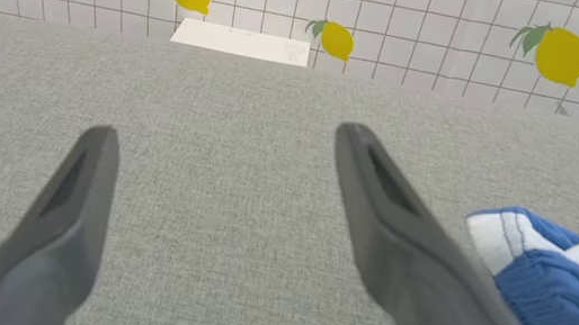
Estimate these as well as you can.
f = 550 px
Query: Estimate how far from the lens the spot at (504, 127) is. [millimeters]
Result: The camera is 379 mm from the spot at (504, 127).
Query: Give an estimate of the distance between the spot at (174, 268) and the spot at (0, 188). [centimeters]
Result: It comes to 9.6 cm.
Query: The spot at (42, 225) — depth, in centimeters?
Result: It's 7.9 cm away.
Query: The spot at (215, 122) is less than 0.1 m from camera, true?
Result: no
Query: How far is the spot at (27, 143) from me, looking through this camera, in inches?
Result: The depth is 10.9 in.
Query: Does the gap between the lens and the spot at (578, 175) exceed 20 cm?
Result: yes
